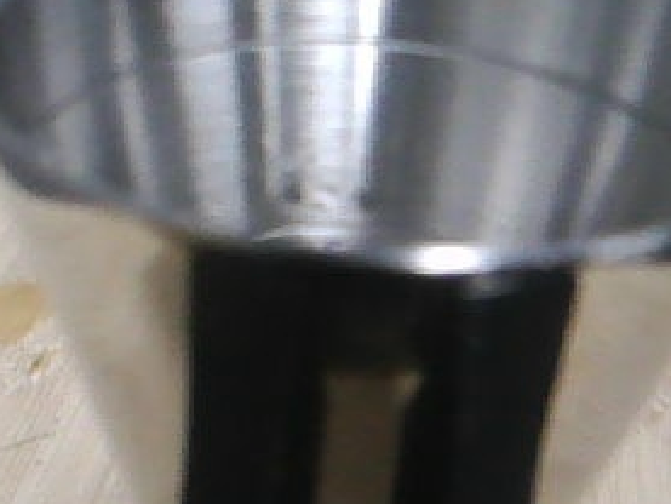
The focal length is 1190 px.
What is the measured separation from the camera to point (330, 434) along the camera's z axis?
5.6cm

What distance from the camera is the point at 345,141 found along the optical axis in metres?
0.093

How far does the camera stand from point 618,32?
8.2 cm

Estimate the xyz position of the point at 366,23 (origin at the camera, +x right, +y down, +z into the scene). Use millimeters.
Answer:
(2, -17, 90)

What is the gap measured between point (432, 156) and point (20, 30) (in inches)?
1.31

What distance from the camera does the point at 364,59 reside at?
90 millimetres

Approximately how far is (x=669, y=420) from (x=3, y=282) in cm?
13.6

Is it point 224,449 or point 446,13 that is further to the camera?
point 446,13

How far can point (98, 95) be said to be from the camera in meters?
0.082

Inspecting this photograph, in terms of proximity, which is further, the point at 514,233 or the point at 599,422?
the point at 514,233

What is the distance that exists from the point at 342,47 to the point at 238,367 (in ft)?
0.136

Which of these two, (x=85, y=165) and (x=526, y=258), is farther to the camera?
(x=85, y=165)

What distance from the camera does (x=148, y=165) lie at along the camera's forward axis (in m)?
0.086

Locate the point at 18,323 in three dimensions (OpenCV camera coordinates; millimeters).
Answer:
(-63, 14, 236)

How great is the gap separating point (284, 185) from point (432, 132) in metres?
0.012

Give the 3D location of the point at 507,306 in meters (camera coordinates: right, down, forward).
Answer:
(0.007, 0.002, 0.052)

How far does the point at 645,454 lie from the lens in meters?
0.218

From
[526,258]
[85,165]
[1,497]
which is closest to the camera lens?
[526,258]

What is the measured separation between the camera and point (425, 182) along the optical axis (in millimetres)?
94

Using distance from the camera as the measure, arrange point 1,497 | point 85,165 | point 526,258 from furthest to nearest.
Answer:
point 1,497, point 85,165, point 526,258

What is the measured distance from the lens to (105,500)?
7.81 inches

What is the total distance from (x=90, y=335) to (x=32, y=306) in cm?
18.6
